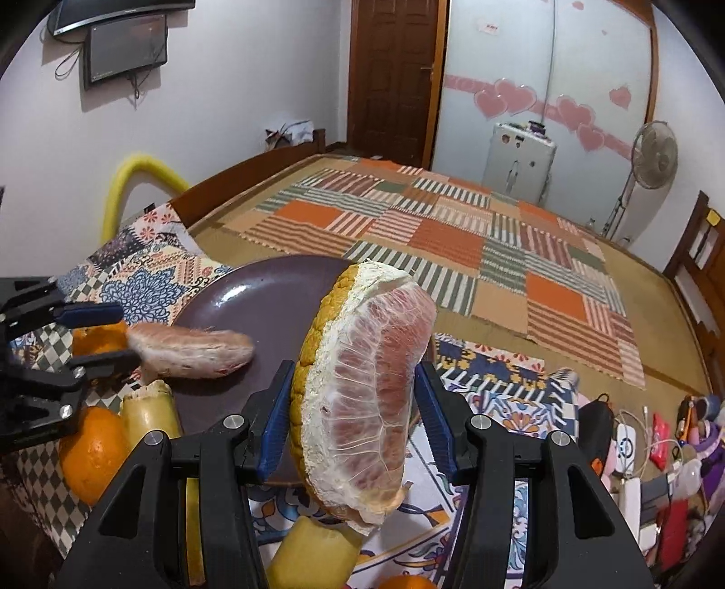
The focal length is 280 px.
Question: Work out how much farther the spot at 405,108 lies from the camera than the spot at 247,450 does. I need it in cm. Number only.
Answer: 199.8

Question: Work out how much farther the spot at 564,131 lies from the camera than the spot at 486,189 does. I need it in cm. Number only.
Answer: 15.3

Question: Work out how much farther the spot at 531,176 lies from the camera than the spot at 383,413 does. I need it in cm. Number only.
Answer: 110.2

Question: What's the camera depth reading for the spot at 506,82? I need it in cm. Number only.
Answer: 117.1

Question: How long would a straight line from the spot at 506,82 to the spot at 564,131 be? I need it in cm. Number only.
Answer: 48.9

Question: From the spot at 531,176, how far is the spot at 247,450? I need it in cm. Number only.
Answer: 167.6

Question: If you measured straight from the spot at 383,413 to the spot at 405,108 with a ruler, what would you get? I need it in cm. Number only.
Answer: 268.3

